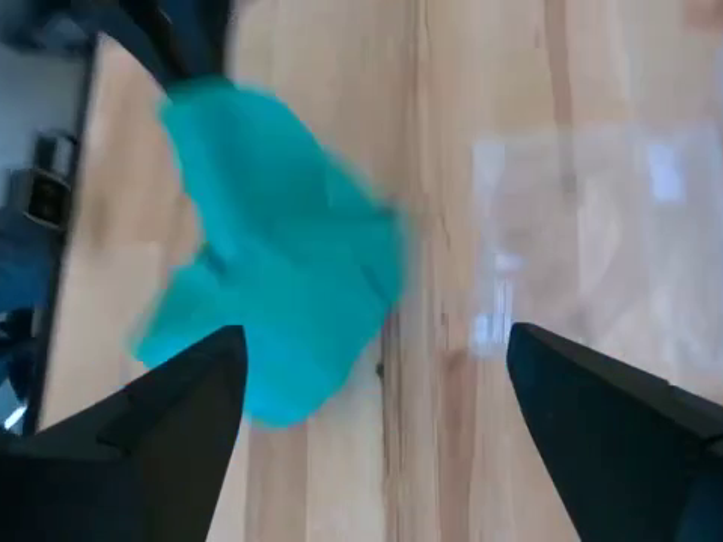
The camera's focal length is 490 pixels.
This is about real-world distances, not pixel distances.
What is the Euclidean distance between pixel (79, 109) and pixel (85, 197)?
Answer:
9.8 cm
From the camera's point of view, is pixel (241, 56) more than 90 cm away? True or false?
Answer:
false
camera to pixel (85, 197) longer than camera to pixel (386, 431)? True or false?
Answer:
true
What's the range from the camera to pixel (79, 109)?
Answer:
45.0 cm
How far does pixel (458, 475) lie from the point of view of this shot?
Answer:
30.1 cm
